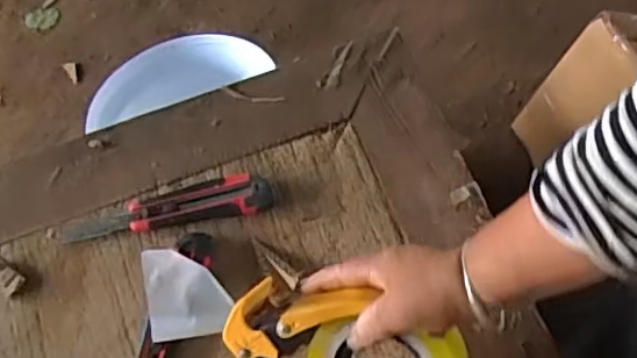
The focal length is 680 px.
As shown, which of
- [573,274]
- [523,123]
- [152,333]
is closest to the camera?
[573,274]

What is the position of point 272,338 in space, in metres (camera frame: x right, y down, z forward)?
(-0.034, 0.120, 0.508)

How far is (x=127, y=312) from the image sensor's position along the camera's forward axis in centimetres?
62.0

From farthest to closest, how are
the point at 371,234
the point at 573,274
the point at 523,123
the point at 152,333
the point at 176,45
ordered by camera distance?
1. the point at 523,123
2. the point at 176,45
3. the point at 371,234
4. the point at 152,333
5. the point at 573,274

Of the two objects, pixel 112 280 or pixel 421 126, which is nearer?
pixel 112 280

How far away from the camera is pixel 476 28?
1465 millimetres

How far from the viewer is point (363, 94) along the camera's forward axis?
68.9 cm

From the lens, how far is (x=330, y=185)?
2.156 feet

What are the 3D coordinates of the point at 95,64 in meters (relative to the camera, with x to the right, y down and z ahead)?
(-0.461, -0.237, 1.401)

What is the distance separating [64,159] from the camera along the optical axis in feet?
2.19

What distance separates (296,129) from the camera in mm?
679

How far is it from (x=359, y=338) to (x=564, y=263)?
0.15 metres

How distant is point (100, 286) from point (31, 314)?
64 millimetres

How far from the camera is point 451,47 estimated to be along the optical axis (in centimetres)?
144.5

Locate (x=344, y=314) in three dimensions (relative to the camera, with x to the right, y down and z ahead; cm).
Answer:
(1.9, 9.8, 48.9)

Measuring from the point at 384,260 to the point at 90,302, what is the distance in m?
0.29

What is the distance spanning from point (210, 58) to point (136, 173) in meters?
0.45

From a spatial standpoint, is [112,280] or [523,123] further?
[523,123]

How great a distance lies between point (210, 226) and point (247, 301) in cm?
13.8

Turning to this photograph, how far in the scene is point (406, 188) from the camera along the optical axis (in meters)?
0.64

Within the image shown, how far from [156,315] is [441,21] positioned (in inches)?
41.68

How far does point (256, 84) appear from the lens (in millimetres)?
697

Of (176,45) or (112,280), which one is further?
(176,45)
